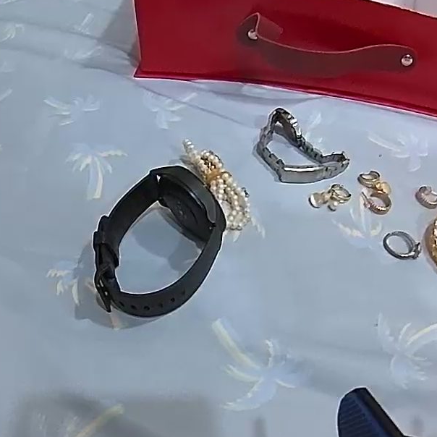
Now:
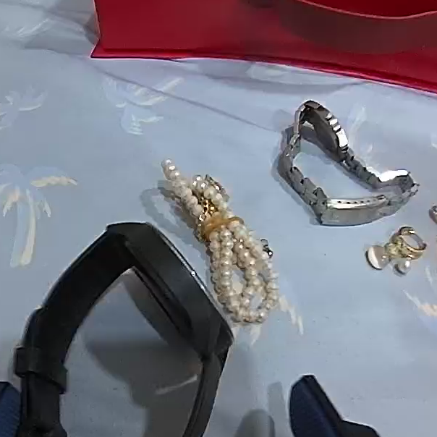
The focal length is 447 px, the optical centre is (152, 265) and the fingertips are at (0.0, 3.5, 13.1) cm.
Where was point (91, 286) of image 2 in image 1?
[137, 205]
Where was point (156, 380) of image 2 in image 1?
[175, 252]
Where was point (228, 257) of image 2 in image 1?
[221, 193]
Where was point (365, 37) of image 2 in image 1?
[321, 67]
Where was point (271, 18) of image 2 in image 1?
[257, 53]
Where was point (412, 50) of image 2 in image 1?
[358, 74]
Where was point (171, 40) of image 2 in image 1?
[190, 67]
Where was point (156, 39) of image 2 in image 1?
[180, 66]
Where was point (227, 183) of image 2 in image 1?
[222, 156]
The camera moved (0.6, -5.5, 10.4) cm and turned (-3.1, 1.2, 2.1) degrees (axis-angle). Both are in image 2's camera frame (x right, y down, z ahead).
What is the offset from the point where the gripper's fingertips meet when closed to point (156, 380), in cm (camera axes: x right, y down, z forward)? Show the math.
Same point in image 1: (175, 252)
Lens distortion: small
Corrected for the turn = (175, 252) rotated by (3.1, -1.2, -2.1) degrees = (165, 227)
Disparity in y = 227 − 380 = -153 px
Pixels from centre = 227 − 265 = -38 px
Depth = (focal length × move down − pixels from centre × move ahead) / disparity = (447 × (-5.5) − (-38) × 10.4) / (-153) = (-2458.5 − (-395.2)) / (-153) = -2063.3 / (-153) = 13.5 cm
Right of the camera = (x − centre x) × depth / focal length = (156 − 152) × 13.5 / 447 = 0.1 cm
Down from the camera = (y − centre y) × depth / focal length = (380 − 265) × 13.5 / 447 = 3.5 cm
From the fingertips = (right, down, depth) − fingertips = (0.1, 3.5, 13.5) − (0.0, 3.5, 13.1) = (0.1, 0.0, 0.4) cm
If I closed now, would that point be between the fingertips? yes
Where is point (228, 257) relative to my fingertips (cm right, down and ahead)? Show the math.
Same point in image 1: (221, 193)
Lens distortion: small
Corrected for the turn = (221, 193) rotated by (3.1, -1.2, -2.1) degrees = (209, 166)
Disparity in y = 166 − 257 = -91 px
Pixels from centre = 166 − 265 = -99 px
Depth = (focal length × move down − pixels from centre × move ahead) / disparity = (447 × (-5.5) − (-99) × 10.4) / (-91) = (-2458.5 − (-1029.6)) / (-91) = -1428.9 / (-91) = 15.7 cm
Right of the camera = (x − centre x) × depth / focal length = (228 − 152) × 15.7 / 447 = 2.7 cm
Down from the camera = (y − centre y) × depth / focal length = (257 − 265) × 15.7 / 447 = -0.3 cm
From the fingertips = (right, down, depth) − fingertips = (2.7, -0.3, 15.7) − (0.0, 3.5, 13.1) = (2.7, -3.8, 2.6) cm
If I closed now, would that point be between the fingertips? no
